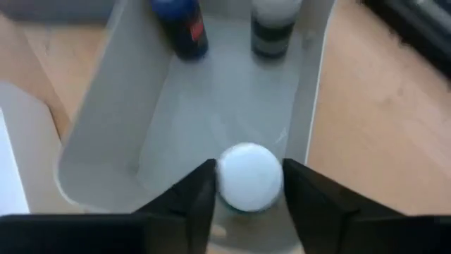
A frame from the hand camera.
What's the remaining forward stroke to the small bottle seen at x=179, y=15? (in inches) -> Around 2.9in to go.
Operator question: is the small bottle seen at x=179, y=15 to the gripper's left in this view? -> Yes.
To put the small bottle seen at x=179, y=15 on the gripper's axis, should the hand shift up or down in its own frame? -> Shift up.
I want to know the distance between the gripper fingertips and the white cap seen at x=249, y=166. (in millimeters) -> approx 16mm
